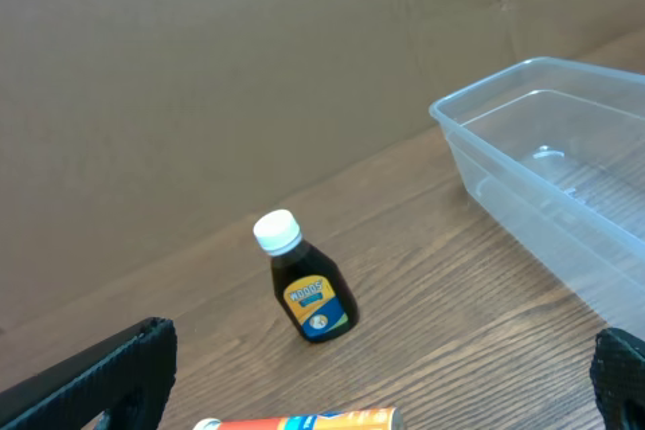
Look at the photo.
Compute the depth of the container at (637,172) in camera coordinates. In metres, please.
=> 0.371
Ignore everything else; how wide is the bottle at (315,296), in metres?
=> 0.048
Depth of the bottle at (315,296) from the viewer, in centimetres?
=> 32.6
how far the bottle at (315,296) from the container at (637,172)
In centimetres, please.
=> 28.8
